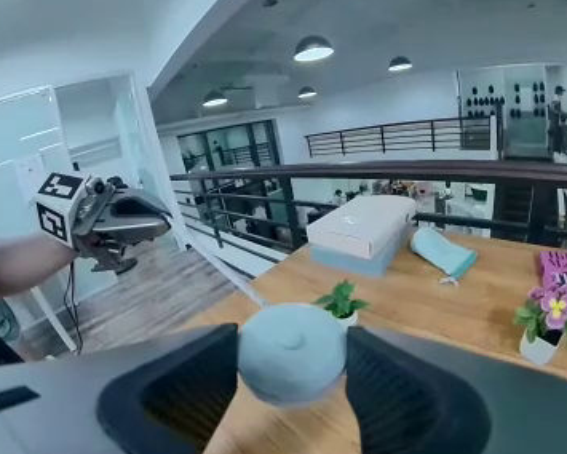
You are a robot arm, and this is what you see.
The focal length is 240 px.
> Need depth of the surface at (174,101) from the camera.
The depth is 4.56 m.
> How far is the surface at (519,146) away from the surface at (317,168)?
I'd say 5.90 m.
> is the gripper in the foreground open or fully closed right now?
It's partly open, with the jaws apart on either side of a round pale object.
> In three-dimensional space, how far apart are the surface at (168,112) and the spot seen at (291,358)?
Estimated: 5.68 m.
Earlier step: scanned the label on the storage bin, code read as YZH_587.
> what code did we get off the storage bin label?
The storage bin label read YZH_587.
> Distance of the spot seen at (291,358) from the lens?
Around 0.10 m.
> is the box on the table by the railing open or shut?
shut, lid on
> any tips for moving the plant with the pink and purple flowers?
Grip it by the white pot and keep it upright so the flowers don't get crushed.
